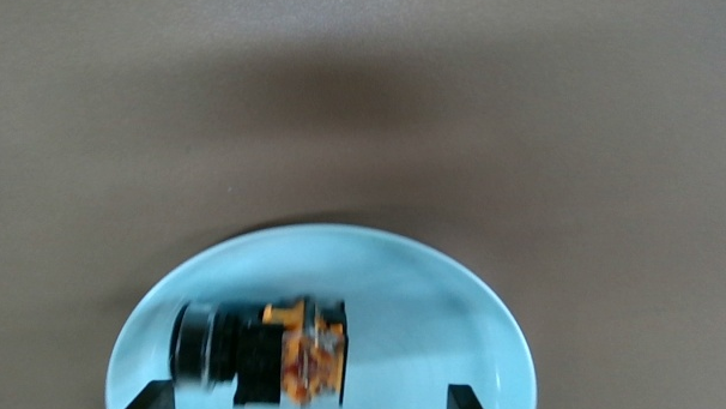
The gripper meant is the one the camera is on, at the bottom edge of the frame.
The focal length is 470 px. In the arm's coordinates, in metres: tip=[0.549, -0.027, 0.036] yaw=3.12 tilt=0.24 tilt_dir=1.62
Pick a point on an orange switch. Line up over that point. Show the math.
Orange switch: at (274, 352)
Spot straight below the gripper: (316, 366)
Offset right in the picture ~ -0.016 m
Offset up in the picture ~ 0.007 m
Picture right, in the arm's axes = (cos(yaw), sin(yaw)) = (cos(3.12), sin(3.12)) = (-1.000, 0.022)
Picture up, in the arm's axes = (-sin(yaw), cos(yaw)) = (-0.022, -1.000)
Move = offset right * picture right + offset up * picture up = -0.016 * (-1.000, 0.022) + 0.007 * (-0.022, -1.000) = (0.016, -0.007) m
Target = tip + move = (0.549, -0.027) + (0.016, -0.007) = (0.565, -0.034) m
Length of the move = sqrt(0.016**2 + (-0.007)**2) = 0.017 m
Lined up before the move (within 0.02 m)? 0.017 < 0.02, so yes
